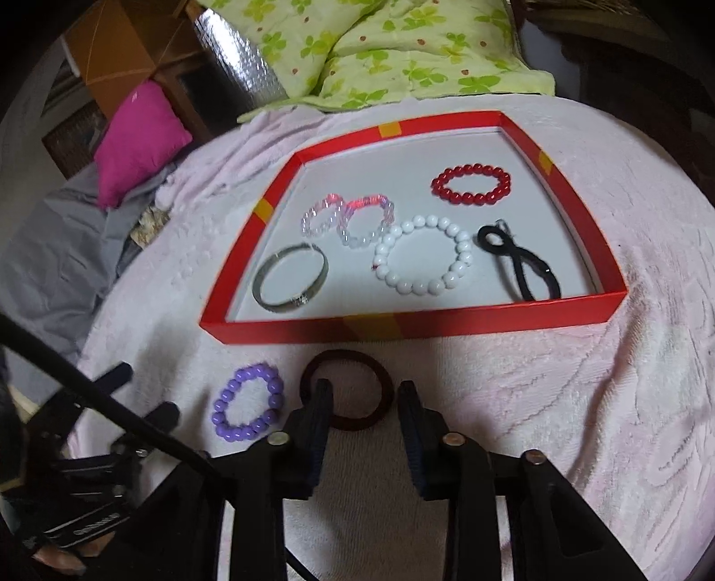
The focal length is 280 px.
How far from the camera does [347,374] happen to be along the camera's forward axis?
0.493ft

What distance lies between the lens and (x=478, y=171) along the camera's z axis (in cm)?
20.2

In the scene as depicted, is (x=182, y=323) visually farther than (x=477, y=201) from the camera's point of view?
Yes

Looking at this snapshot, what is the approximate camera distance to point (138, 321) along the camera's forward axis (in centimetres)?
28.7

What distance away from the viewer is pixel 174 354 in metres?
0.221

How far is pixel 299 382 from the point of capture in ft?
0.520

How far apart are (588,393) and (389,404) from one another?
0.349 feet

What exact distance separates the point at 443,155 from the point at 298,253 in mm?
176

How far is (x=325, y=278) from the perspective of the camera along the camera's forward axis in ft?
0.624

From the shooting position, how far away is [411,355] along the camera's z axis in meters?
0.145

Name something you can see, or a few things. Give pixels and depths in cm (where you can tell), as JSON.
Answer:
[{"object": "black hair tie", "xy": [519, 259]}, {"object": "purple bead bracelet", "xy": [249, 402]}, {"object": "dark red hair tie", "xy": [349, 389]}, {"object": "red tray", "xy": [402, 326], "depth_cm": 13.5}, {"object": "white bead bracelet", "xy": [423, 262]}, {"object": "red bead bracelet", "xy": [472, 183]}]

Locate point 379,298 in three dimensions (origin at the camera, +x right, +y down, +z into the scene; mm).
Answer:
(10, -10, 168)

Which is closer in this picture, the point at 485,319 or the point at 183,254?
the point at 485,319

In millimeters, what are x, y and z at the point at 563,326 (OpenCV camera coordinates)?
(111, 6, 122)

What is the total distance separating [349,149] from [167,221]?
20.77 inches

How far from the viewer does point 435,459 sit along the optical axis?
73mm

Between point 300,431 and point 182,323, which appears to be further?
point 182,323

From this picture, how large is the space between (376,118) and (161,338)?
0.477 metres
